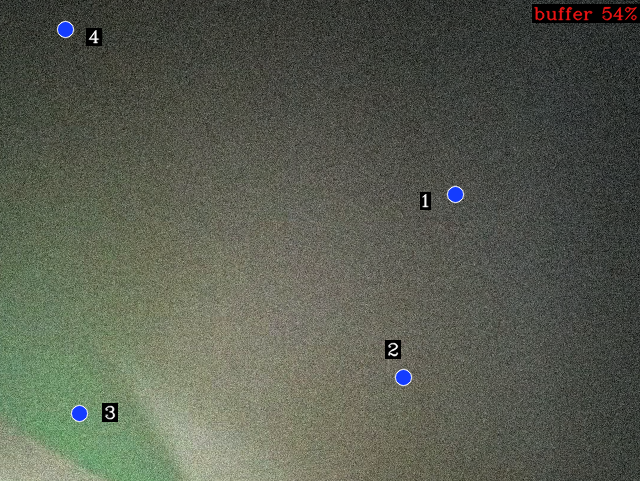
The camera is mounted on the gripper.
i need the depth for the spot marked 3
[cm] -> Maybe 9.5cm.
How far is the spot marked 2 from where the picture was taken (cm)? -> Roughly 8.1cm.
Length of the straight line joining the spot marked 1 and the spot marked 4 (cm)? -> Somewhere around 4.1cm.
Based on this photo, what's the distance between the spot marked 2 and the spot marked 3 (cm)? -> Roughly 3.5cm.
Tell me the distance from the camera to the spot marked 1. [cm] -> That's 7.8cm.
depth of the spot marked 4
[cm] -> Roughly 9.0cm from the viewpoint.
